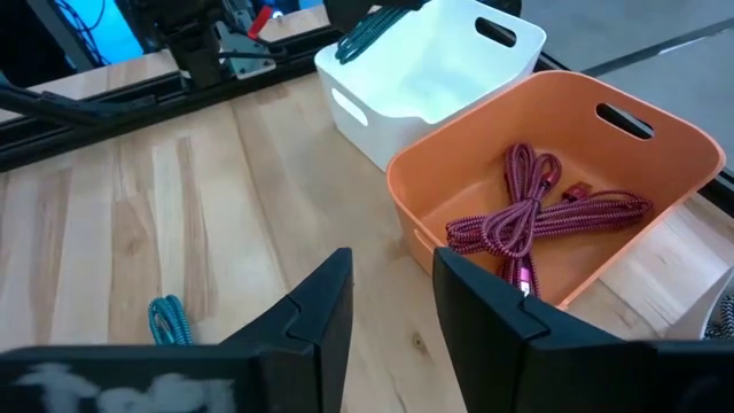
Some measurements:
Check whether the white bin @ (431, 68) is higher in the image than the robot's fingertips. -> yes
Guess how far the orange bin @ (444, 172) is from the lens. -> 30.8 cm
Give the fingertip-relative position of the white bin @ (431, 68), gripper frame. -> 6.9 cm to the right, then 5.2 cm up, then 38.5 cm forward
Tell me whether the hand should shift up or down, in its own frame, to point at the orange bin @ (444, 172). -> down
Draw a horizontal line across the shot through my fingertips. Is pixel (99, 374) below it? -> yes
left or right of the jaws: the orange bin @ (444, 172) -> right
